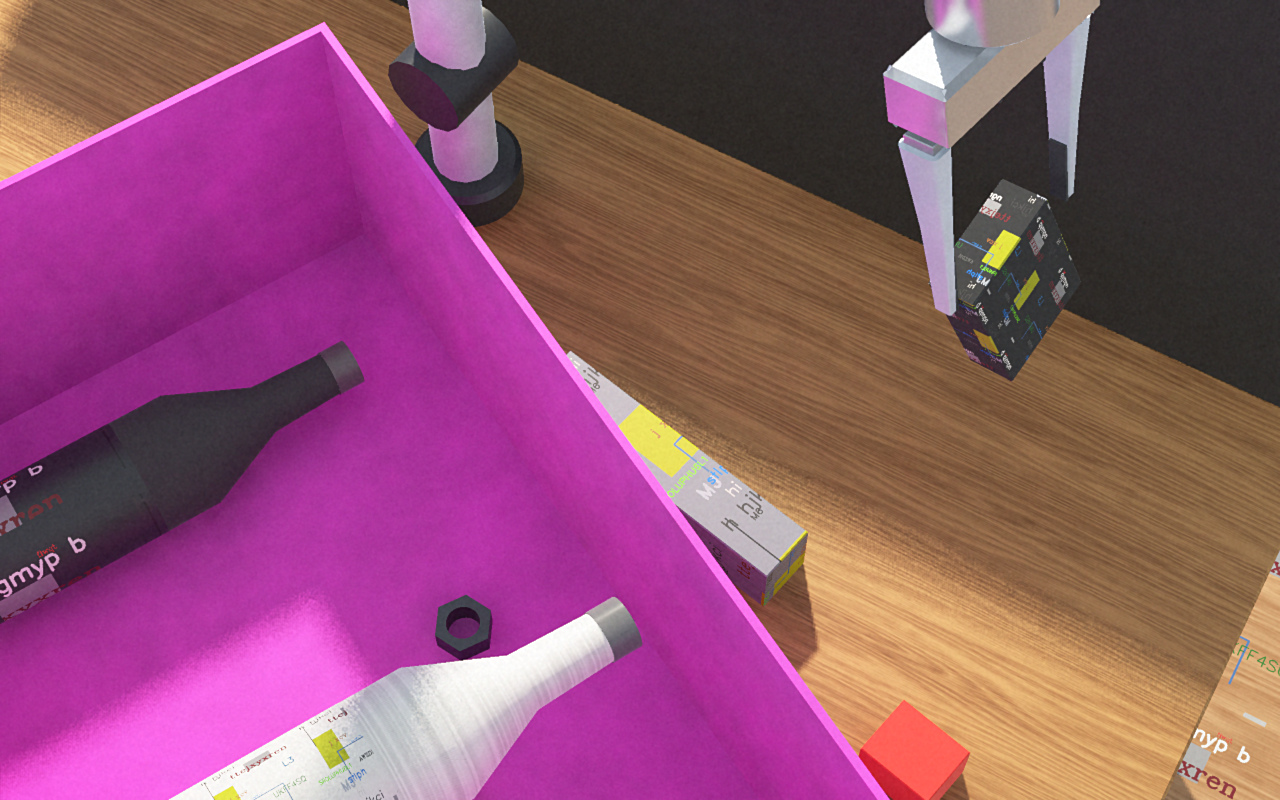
(1) What's nearer the camera in this picture, the nut at x=459, y=612 or the bottle at x=426, y=723?
Solution: bottle
(2) Can you tell if the block at x=913, y=756 is more than 2m away from the camera? Yes or no?
Solution: No.
(3) Taking 2m as the threshold, is the box at x=1010, y=279 beyond it from the camera? Yes or no?
Solution: No.
(4) Could you figure out which of the spot at pixel x=786, y=664 and the spot at pixel x=1098, y=790 is farther away?
Solution: spot at pixel x=1098, y=790
(5) Looking at this photo, what's the depth of the spot at pixel x=302, y=157? I need it in m. No need to be exact. Leave out the unit.
Solution: 1.3
(6) Please tell me the depth of the spot at pixel x=393, y=451 as seen from the camera. I need it in m. No need to be exact. Leave out the unit.
Solution: 1.4
(7) Camera distance of the spot at pixel x=559, y=609? I need it in m. No need to be exact. Leave out the unit.
Solution: 1.3
(8) In this picture, how far from the camera is the spot at pixel x=415, y=586? I need it in m. No need to be exact. Leave out the unit.
Solution: 1.3
